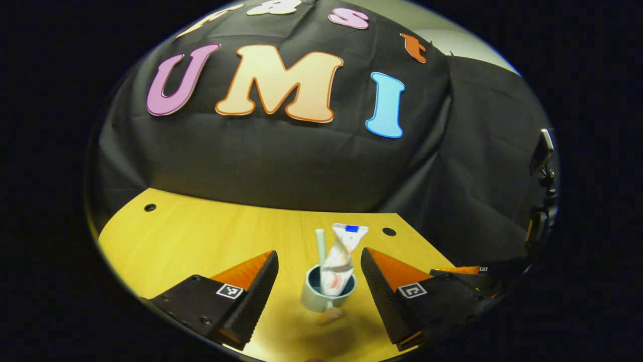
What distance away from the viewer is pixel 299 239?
42.7cm

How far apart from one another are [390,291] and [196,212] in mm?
551

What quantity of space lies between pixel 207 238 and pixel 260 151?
0.325 meters

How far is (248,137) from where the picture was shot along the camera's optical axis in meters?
0.422

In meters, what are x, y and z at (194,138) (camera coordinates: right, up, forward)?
(-0.396, 0.166, 0.367)

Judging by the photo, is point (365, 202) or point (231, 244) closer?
point (231, 244)

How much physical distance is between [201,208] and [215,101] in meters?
0.392

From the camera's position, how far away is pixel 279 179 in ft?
1.656

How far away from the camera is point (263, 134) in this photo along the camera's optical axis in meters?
0.431

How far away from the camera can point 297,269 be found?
31.7cm

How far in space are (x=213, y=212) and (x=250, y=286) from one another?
467 millimetres

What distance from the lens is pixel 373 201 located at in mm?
636

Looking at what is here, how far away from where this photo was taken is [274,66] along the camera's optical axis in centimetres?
33.9

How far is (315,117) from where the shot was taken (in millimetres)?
443

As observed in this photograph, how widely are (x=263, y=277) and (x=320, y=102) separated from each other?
19.19 inches

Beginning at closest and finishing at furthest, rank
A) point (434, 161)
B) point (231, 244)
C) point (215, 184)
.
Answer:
point (231, 244) → point (215, 184) → point (434, 161)

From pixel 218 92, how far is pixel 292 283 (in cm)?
60.0

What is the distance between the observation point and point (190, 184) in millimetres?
430

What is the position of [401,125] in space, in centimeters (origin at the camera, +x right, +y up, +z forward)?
(29.9, 24.8, 50.8)

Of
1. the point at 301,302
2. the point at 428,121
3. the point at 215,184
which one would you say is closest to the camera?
the point at 301,302

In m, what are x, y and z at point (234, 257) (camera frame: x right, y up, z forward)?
(-0.201, -0.192, 0.301)

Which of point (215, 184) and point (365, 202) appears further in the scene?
point (365, 202)

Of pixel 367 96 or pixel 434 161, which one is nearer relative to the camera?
pixel 367 96
